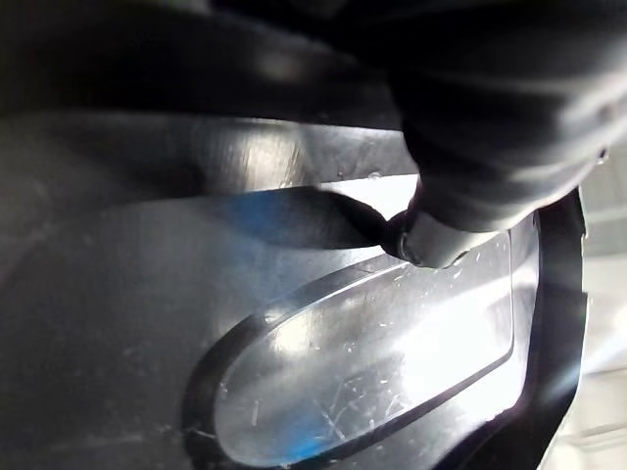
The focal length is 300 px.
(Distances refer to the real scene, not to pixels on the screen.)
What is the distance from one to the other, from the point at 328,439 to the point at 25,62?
0.170 m

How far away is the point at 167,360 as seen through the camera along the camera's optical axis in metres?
0.082

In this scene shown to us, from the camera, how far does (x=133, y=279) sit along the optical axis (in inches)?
2.94

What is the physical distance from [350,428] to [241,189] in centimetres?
14.0

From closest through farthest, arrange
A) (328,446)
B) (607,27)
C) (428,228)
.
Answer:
(607,27)
(428,228)
(328,446)

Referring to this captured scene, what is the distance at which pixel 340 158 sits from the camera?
10.5 cm

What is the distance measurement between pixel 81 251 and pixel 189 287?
0.084 feet

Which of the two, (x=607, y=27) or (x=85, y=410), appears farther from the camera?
(x=85, y=410)

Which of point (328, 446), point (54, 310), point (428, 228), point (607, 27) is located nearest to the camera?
point (607, 27)

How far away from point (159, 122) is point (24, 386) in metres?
0.063

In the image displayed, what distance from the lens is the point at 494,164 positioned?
6.3cm

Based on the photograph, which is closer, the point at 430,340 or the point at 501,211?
the point at 501,211

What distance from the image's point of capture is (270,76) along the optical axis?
2.90 inches

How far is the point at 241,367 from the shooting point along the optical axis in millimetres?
108

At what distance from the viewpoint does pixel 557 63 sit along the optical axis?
0.046 metres

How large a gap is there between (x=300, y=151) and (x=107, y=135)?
0.054 metres

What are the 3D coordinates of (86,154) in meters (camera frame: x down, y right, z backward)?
(-0.020, -0.052, -0.065)

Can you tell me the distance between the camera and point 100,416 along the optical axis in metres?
0.073

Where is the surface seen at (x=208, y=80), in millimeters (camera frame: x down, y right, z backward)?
(-36, -25, -66)

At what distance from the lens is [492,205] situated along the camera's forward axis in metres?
0.072

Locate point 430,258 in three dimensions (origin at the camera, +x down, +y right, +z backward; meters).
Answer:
(0.005, 0.038, -0.102)

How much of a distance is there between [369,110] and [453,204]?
0.043 m

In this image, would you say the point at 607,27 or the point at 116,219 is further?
the point at 116,219
